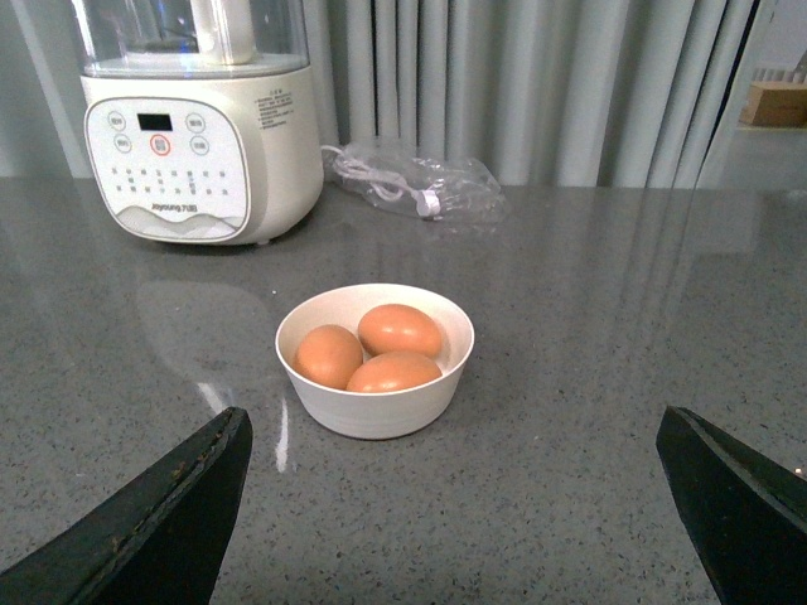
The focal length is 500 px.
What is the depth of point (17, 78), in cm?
70.3
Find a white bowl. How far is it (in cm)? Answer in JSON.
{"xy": [401, 412], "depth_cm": 27.1}
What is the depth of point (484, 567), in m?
0.22
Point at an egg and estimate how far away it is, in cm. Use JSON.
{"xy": [396, 371], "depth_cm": 27.8}
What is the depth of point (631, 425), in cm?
30.3
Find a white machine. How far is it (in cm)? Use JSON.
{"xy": [199, 120], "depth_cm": 42.7}
